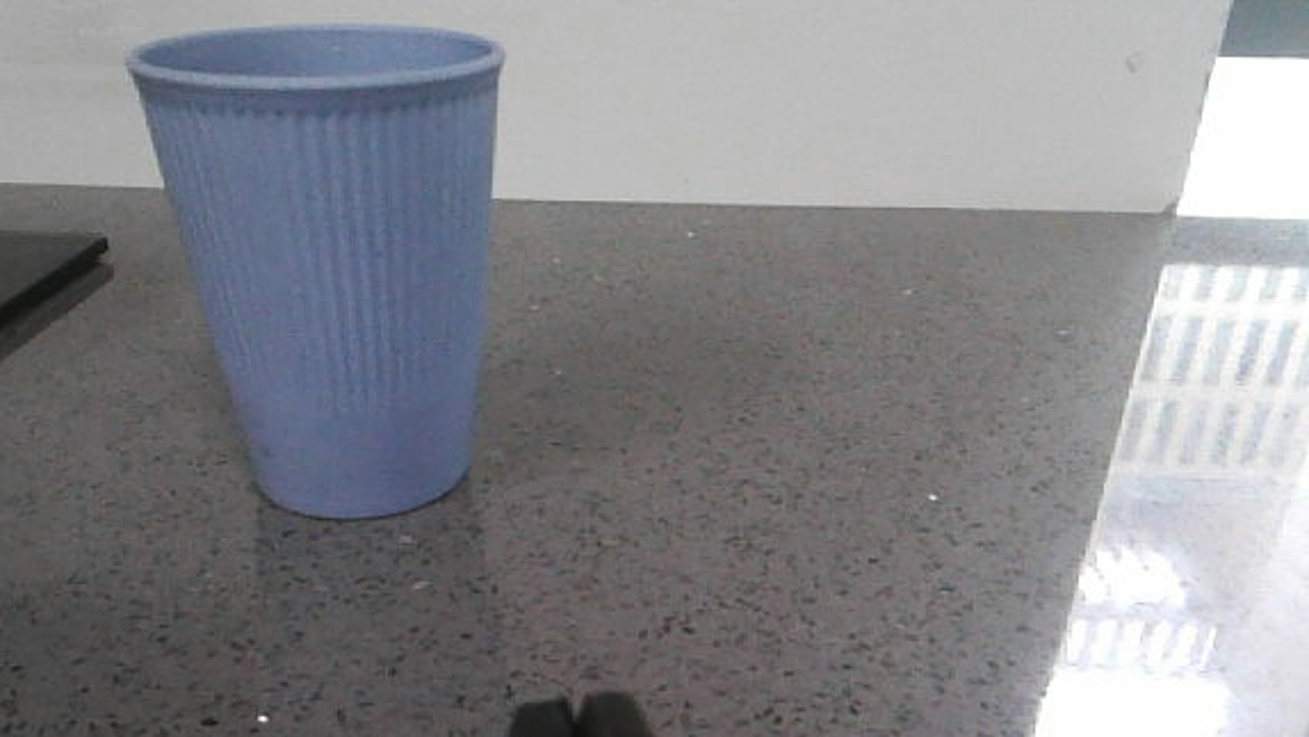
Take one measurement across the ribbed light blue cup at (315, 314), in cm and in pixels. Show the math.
Physical size ≈ 12.5 cm
Opposite edges: (315, 26), (315, 514)
Size in pixels = 514 - 26 = 488 px
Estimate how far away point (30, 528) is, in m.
0.28
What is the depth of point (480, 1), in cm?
51.5
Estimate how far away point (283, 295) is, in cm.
24.6
